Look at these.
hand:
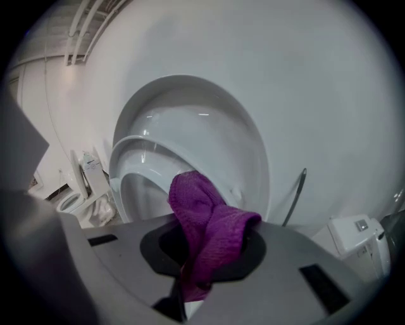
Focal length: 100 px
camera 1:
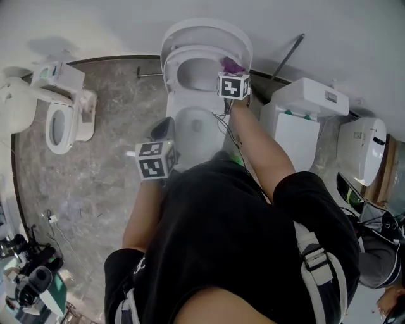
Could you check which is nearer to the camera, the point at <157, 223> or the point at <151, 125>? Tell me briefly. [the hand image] Closer: the point at <157, 223>
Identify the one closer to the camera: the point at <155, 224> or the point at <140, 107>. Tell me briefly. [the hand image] Going with the point at <155, 224>.
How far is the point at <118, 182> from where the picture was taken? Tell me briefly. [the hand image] 19.5 centimeters, roughly.
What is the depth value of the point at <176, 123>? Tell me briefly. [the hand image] About 17.7 centimeters.
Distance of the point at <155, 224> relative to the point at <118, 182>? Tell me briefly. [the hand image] Roughly 22.2 centimeters.
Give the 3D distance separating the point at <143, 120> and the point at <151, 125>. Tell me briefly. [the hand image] Looks like 2.8 centimeters.
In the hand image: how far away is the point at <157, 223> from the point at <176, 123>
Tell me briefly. Roughly 16.9 centimeters in a straight line.
